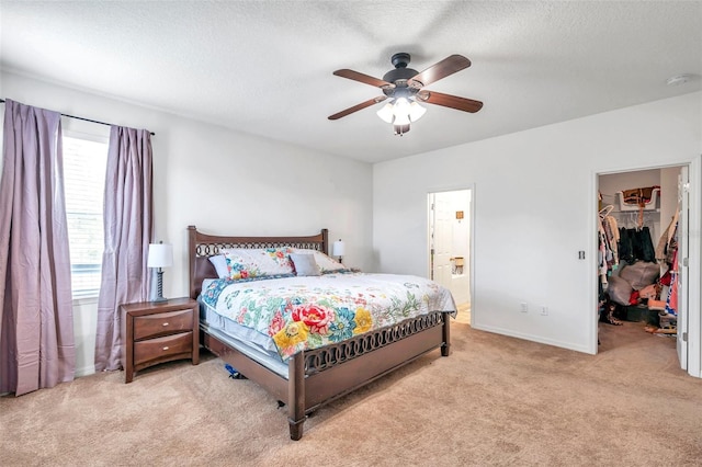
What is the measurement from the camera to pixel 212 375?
10.1 feet

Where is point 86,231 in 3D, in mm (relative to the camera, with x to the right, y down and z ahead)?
(-2549, -16, 3146)

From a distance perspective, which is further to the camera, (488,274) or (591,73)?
(488,274)

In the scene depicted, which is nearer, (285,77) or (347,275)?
(285,77)

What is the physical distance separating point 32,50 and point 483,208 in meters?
4.87

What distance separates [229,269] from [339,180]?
2602 mm

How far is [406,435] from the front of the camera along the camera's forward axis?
216 cm

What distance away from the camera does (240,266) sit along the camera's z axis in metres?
3.65

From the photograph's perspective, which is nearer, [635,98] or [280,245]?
[635,98]

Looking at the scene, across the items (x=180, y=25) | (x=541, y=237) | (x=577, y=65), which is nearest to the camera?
(x=180, y=25)

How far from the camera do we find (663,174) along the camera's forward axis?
498 cm

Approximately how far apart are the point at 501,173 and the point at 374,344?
3.03m

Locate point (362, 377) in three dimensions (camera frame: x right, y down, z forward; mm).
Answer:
(93, 1168, 2648)

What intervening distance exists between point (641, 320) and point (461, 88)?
473 cm

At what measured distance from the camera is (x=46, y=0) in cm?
191

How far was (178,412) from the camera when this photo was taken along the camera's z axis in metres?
2.44

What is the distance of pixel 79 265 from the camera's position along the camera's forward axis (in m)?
3.12

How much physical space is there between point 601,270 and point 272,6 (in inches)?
170

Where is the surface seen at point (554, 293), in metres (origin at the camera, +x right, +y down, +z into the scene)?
(2.47, 0.73, 3.97)

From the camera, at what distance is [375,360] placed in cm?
276

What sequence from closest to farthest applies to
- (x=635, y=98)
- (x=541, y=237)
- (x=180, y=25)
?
(x=180, y=25) < (x=635, y=98) < (x=541, y=237)

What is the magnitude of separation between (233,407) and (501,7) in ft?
10.8

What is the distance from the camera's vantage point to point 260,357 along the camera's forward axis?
101 inches
